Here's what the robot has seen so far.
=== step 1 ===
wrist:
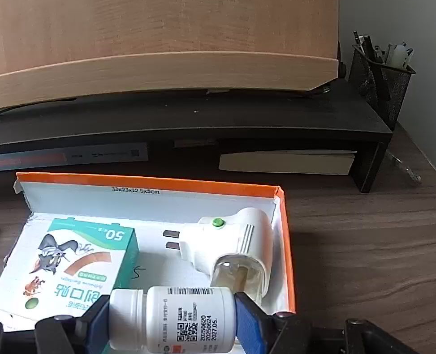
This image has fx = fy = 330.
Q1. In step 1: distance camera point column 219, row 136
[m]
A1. Approximately 0.277 m

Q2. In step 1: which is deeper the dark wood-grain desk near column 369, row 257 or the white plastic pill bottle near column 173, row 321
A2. The dark wood-grain desk

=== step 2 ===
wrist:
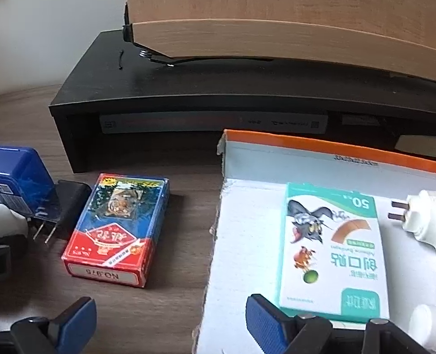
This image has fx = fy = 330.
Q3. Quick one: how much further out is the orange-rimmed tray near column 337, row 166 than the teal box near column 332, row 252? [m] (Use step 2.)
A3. Approximately 0.068 m

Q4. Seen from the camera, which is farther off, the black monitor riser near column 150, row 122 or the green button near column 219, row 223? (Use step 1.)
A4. The black monitor riser

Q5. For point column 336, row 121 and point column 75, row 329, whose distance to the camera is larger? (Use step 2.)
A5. Point column 336, row 121

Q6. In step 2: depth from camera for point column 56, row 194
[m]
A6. Approximately 0.247 m

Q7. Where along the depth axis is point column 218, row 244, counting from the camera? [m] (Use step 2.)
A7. Approximately 0.238 m

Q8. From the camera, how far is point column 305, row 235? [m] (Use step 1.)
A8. Approximately 0.287 m

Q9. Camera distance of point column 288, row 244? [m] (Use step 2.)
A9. Approximately 0.201 m

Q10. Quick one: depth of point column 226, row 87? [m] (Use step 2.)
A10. Approximately 0.262 m

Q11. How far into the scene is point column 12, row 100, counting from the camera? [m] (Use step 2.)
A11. Approximately 0.419 m

